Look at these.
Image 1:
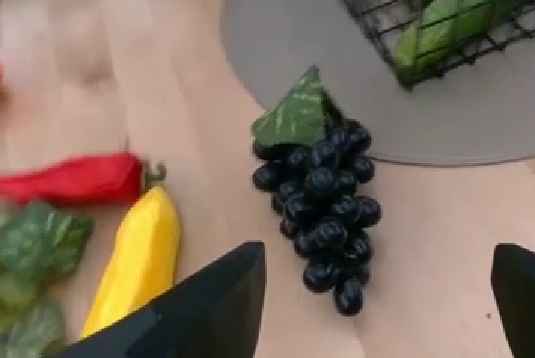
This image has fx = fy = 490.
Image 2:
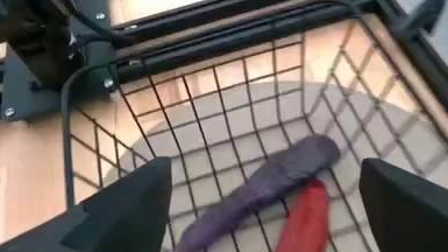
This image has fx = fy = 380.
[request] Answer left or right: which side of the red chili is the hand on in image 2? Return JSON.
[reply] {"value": "left"}
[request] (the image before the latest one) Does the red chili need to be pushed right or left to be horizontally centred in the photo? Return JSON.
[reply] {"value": "right"}
